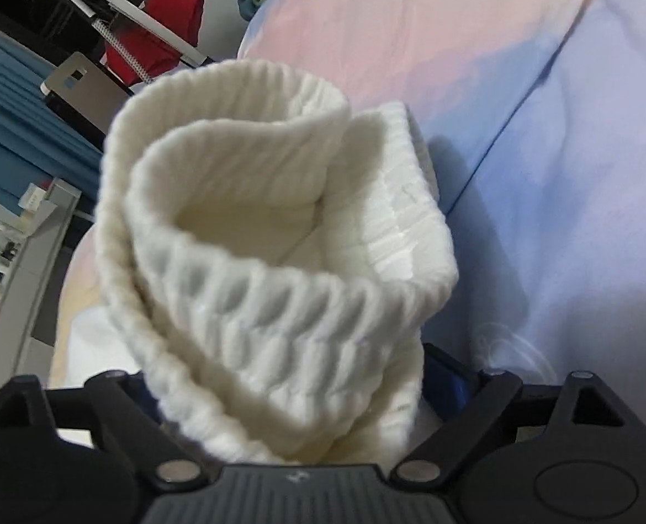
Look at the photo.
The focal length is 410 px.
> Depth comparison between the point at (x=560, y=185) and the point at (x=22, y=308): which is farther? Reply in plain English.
When the point at (x=560, y=185) and the point at (x=22, y=308) are compared by camera distance, the farther is the point at (x=22, y=308).
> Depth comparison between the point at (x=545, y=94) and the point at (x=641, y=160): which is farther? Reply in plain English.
When the point at (x=545, y=94) and the point at (x=641, y=160) are compared by camera distance, the farther is the point at (x=545, y=94).
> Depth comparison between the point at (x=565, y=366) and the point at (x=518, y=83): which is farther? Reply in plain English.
When the point at (x=565, y=366) and the point at (x=518, y=83) are compared by camera distance, the farther is the point at (x=518, y=83).
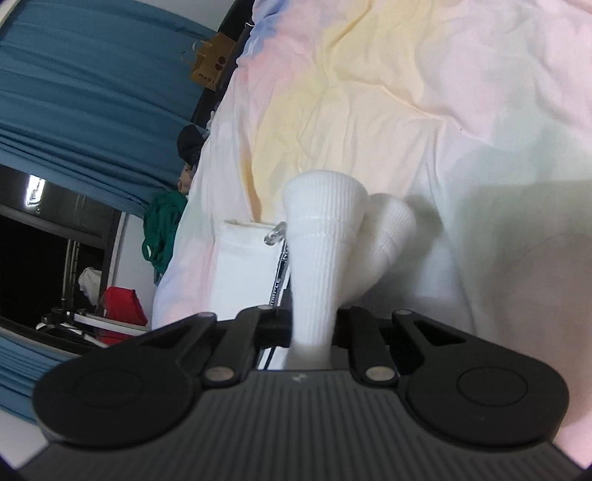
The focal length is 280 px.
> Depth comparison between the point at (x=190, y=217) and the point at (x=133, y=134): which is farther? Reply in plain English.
When the point at (x=190, y=217) and the point at (x=133, y=134) are compared by camera distance, the farther is the point at (x=133, y=134).
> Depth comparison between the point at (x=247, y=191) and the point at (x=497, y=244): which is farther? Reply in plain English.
When the point at (x=247, y=191) and the point at (x=497, y=244) are compared by camera distance, the farther is the point at (x=247, y=191).
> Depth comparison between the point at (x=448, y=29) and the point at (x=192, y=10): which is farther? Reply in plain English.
When the point at (x=448, y=29) and the point at (x=192, y=10) are compared by camera distance, the farther is the point at (x=192, y=10).
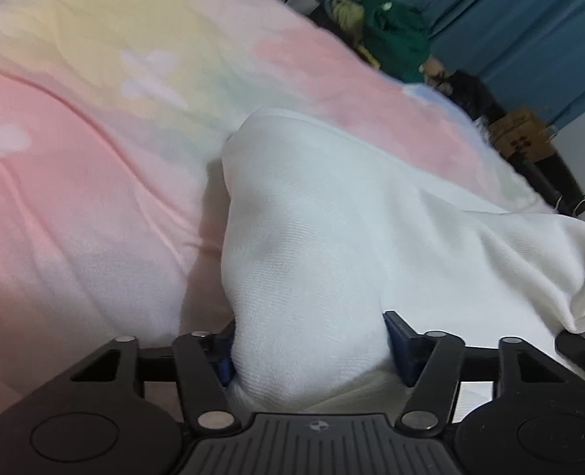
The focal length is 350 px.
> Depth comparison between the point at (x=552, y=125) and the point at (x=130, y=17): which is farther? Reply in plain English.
When the point at (x=552, y=125) and the point at (x=130, y=17) are compared by camera distance, the farther is the point at (x=552, y=125).
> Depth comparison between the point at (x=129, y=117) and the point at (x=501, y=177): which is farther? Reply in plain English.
When the point at (x=129, y=117) and the point at (x=501, y=177) are compared by camera distance, the farther is the point at (x=501, y=177).
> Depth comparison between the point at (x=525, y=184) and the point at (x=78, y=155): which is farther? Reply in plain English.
When the point at (x=525, y=184) and the point at (x=78, y=155) are compared by camera distance, the farther is the point at (x=525, y=184).
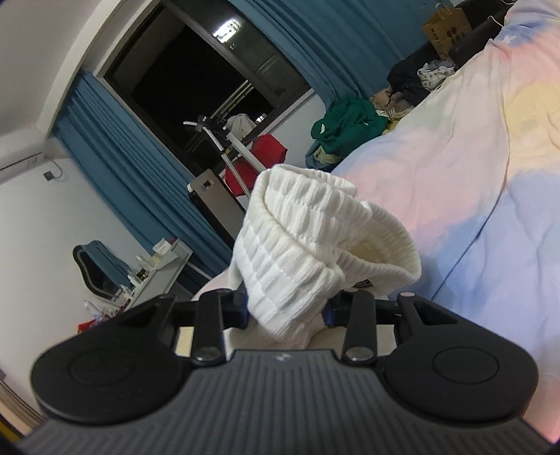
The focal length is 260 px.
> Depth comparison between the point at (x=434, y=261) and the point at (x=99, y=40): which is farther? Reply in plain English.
When the point at (x=434, y=261) and the point at (x=99, y=40) are compared by camera distance, the farther is the point at (x=99, y=40).
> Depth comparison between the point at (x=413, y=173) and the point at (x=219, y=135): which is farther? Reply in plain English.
When the point at (x=413, y=173) and the point at (x=219, y=135) are compared by camera distance, the farther is the point at (x=219, y=135).
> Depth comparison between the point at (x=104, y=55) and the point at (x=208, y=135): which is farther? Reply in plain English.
When the point at (x=104, y=55) and the point at (x=208, y=135) are compared by camera distance, the farther is the point at (x=104, y=55).
